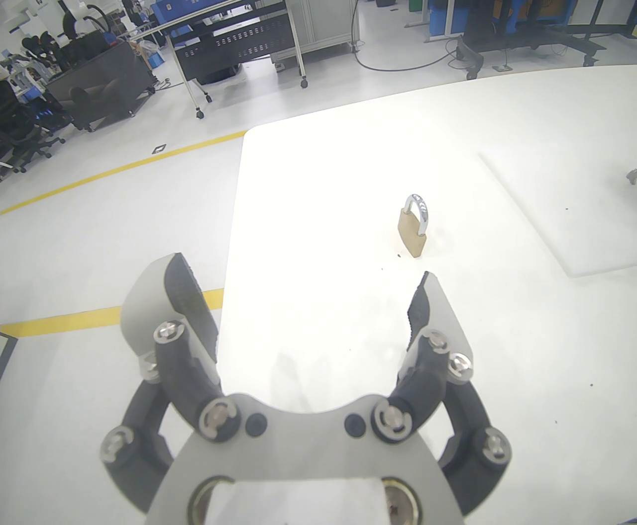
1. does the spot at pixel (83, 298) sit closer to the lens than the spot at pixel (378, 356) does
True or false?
false
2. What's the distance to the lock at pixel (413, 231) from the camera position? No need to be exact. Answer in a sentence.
The depth is 242 mm.
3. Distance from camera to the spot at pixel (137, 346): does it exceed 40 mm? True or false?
true
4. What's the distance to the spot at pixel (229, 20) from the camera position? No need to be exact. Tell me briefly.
Roughly 1836 mm.
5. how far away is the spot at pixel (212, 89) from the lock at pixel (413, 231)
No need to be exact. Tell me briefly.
Around 3417 mm.
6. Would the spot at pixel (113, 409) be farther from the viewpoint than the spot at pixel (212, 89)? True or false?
false
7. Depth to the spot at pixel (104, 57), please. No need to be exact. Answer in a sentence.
It's about 2438 mm away.
